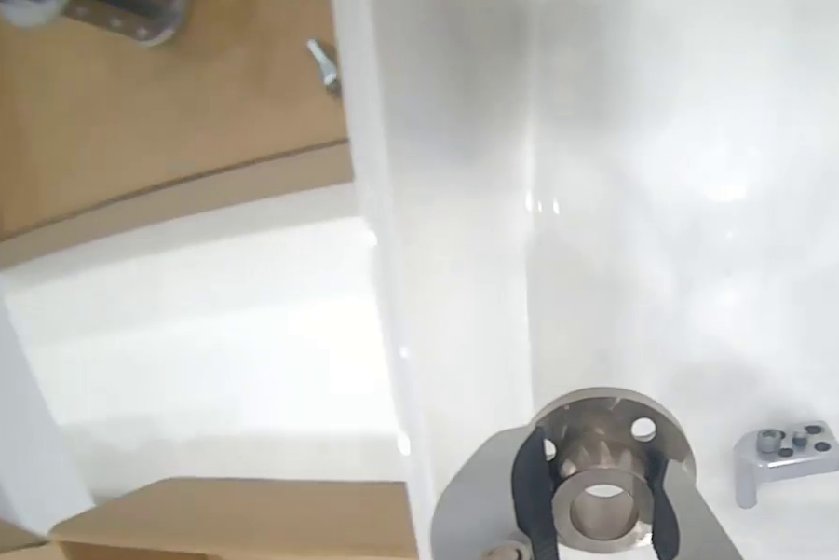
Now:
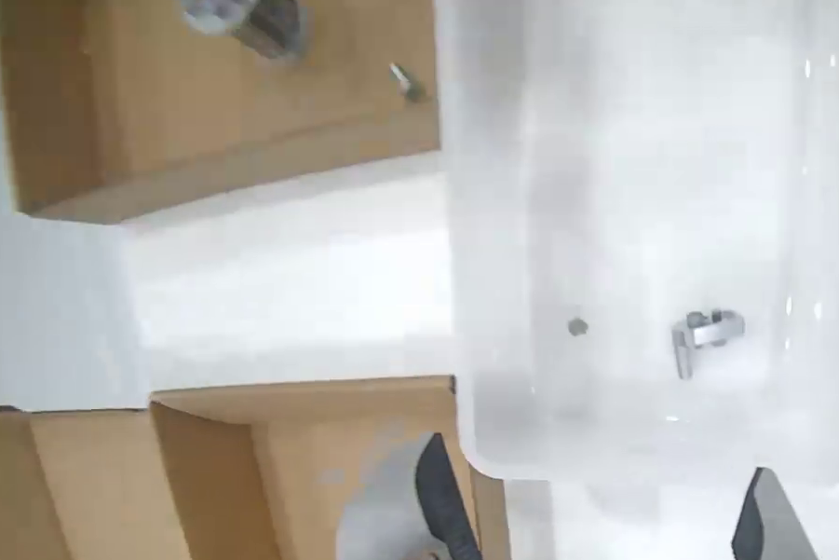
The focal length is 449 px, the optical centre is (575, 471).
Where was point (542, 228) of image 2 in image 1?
[552, 303]
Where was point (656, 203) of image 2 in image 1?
[725, 273]
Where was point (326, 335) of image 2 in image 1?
[268, 428]
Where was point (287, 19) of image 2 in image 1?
out of view
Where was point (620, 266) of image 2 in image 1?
[665, 360]
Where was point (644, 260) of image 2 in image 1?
[701, 354]
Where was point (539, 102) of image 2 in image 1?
[547, 105]
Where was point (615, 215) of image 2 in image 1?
[662, 288]
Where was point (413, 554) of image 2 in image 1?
moved
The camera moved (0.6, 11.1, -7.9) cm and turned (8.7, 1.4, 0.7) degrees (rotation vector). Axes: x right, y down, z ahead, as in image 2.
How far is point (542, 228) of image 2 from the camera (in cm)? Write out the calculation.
Match in image 1: (552, 303)
Lens distortion: small
With the camera's turn undone = (552, 303) rotated by (-8.7, -1.4, -0.7) degrees = (541, 377)
Parallax in y = 377 - 228 = 149 px
Pixels from centre = 377 - 471 = -94 px
Depth = (focal length * move down - pixels from centre * move ahead) / parallax = (449 * 11.1 - (-94) * (-7.9)) / 149 = (4983.9 - 742.6) / 149 = 4241.3 / 149 = 28.5 cm
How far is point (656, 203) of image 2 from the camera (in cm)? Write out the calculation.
Match in image 1: (725, 273)
Lens distortion: small
With the camera's turn undone = (725, 273) rotated by (-8.7, -1.4, -0.7) degrees = (704, 349)
Parallax in y = 349 - 203 = 146 px
Pixels from centre = 349 - 471 = -122 px
Depth = (focal length * move down - pixels from centre * move ahead) / parallax = (449 * 11.1 - (-122) * (-7.9)) / 146 = (4983.9 - 963.8) / 146 = 4020.1 / 146 = 27.5 cm
